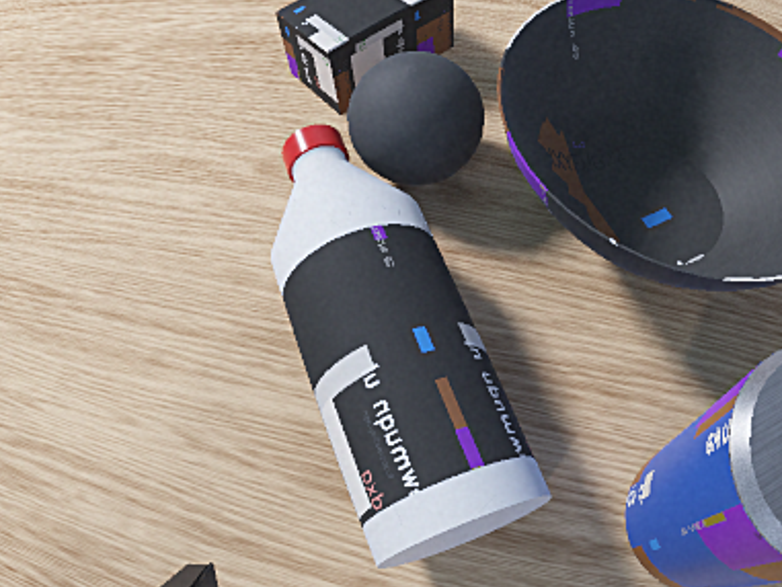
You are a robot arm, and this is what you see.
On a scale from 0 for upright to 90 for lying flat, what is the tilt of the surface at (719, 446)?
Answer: 0°
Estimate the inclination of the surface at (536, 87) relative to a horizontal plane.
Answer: 59°
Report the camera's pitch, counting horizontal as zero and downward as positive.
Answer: 62°
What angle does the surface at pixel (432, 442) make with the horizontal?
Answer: 1°
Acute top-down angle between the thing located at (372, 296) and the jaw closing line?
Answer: 69°
